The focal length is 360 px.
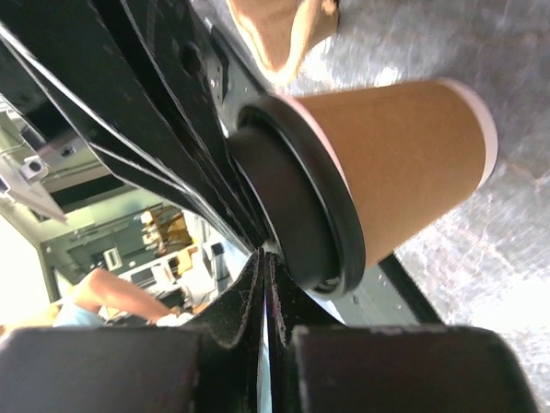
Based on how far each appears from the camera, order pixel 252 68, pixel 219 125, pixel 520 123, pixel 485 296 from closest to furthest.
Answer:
1. pixel 219 125
2. pixel 520 123
3. pixel 485 296
4. pixel 252 68

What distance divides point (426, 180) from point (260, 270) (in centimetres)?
7.2

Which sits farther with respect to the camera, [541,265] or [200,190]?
[541,265]

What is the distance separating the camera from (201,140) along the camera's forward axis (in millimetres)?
124

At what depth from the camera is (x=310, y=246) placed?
120mm

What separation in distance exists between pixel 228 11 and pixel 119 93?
302 millimetres

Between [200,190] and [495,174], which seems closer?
[200,190]

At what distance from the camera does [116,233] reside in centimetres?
483.4

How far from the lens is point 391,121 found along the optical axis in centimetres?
13.6

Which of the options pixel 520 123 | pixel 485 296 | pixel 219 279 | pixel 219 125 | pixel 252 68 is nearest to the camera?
pixel 219 125

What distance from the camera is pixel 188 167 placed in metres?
0.124

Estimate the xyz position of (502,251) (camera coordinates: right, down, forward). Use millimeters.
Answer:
(112, 22, 177)

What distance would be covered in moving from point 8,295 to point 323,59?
4614 mm

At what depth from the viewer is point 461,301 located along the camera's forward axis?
0.215 m

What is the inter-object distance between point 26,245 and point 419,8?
209.63 inches

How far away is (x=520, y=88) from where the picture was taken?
143 mm

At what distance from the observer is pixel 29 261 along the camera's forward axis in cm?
428.5

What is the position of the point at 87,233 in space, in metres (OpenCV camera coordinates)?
(-2.528, 0.368, 4.810)

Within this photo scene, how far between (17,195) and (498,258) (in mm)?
843

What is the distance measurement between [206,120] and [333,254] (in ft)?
0.208

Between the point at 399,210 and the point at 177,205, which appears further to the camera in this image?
the point at 177,205

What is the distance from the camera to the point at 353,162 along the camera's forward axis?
0.402 feet

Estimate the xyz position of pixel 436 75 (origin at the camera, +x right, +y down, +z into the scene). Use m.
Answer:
(0.078, -0.064, 0.175)
